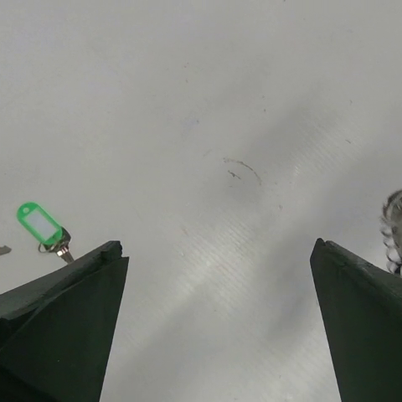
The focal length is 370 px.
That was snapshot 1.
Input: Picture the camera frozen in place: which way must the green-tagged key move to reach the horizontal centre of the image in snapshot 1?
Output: right
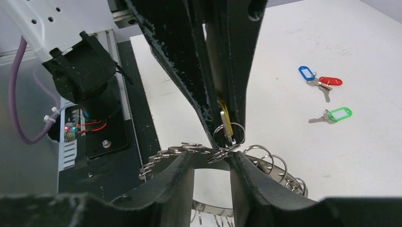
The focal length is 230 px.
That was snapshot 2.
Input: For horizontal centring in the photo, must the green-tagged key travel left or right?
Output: left
